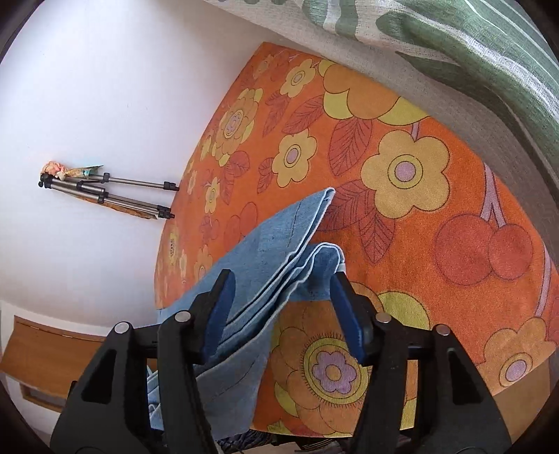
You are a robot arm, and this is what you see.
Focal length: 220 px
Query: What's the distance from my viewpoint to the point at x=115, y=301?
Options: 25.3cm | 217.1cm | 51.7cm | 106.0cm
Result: 106.0cm
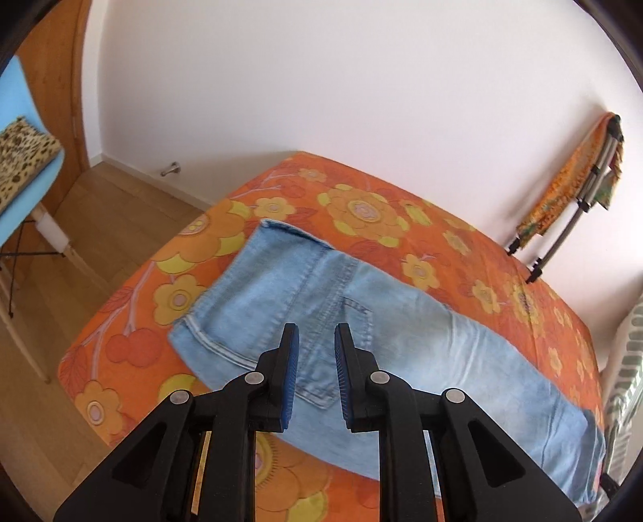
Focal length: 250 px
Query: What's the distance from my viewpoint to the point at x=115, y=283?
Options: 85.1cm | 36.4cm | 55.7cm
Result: 55.7cm
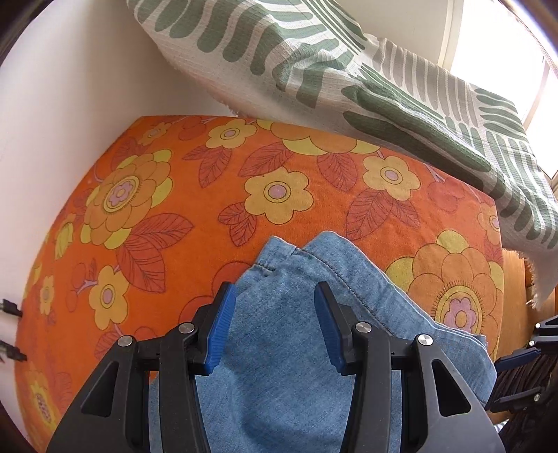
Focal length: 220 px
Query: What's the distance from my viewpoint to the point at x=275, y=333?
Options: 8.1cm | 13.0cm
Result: 13.0cm
